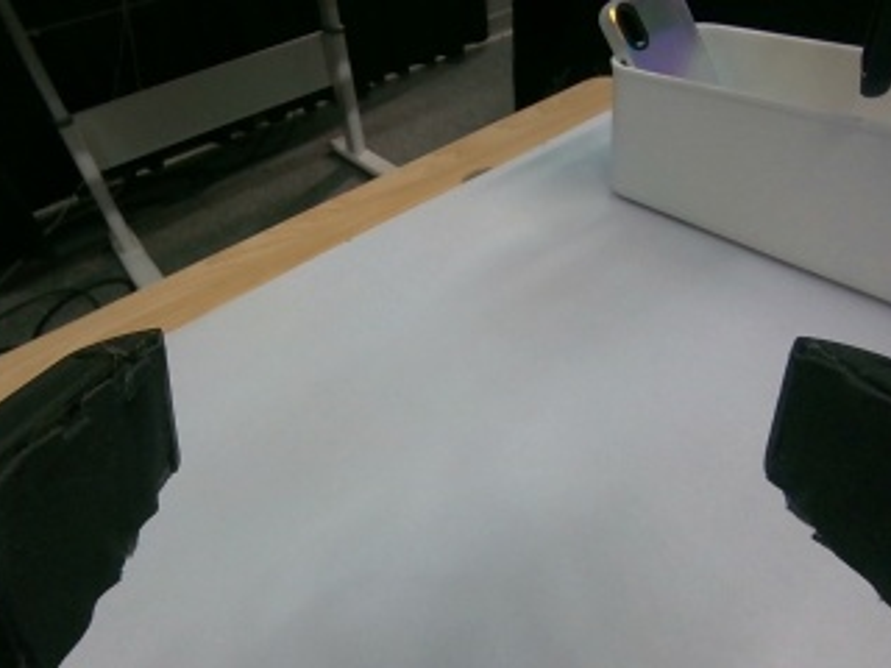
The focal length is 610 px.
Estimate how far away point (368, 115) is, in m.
2.183
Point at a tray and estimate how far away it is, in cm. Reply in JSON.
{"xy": [803, 196], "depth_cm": 32.4}
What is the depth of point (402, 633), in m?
0.225
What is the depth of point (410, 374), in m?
0.327
